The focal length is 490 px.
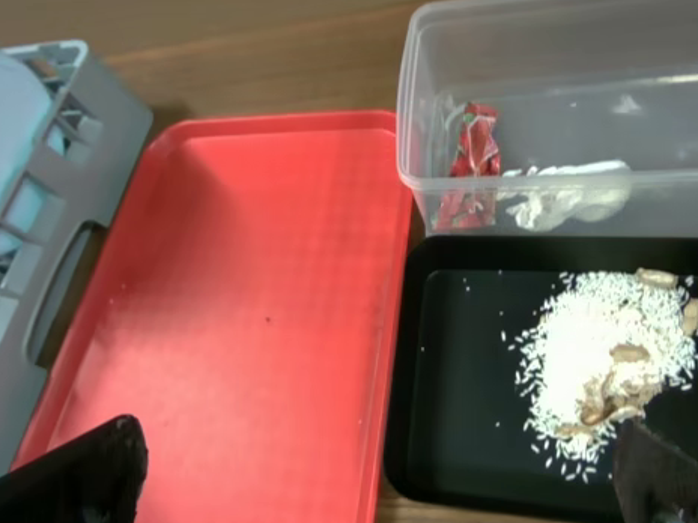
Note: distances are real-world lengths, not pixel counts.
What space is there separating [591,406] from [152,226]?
42.6cm

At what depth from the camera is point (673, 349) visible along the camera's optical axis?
0.321m

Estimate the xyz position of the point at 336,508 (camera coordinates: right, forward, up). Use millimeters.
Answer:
(-8, 337, -171)

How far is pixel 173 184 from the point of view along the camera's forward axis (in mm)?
521

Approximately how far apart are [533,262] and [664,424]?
0.457ft

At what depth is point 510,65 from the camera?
43.2 cm

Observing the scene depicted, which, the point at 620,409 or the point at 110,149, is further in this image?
the point at 110,149

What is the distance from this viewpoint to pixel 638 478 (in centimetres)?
8.3

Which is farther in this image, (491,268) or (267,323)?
(267,323)

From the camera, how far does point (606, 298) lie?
349mm

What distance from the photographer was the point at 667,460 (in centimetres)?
7.4

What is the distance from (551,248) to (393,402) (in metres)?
0.161

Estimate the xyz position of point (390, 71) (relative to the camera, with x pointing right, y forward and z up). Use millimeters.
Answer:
(45, 521, 204)

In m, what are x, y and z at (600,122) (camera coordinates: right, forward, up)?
(0.223, 0.417, 0.123)

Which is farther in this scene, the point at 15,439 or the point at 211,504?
the point at 15,439

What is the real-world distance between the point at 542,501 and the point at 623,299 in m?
0.154

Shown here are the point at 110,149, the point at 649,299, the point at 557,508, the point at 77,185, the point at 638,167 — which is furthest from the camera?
the point at 110,149

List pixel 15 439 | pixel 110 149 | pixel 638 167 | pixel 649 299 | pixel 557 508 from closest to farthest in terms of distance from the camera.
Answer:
pixel 557 508 → pixel 649 299 → pixel 638 167 → pixel 15 439 → pixel 110 149

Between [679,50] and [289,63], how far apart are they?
392mm

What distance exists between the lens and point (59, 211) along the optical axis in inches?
18.50

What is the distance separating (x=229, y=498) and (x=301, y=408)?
0.081 meters

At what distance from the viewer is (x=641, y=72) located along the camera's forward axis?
16.40 inches

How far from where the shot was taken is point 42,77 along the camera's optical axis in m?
0.553
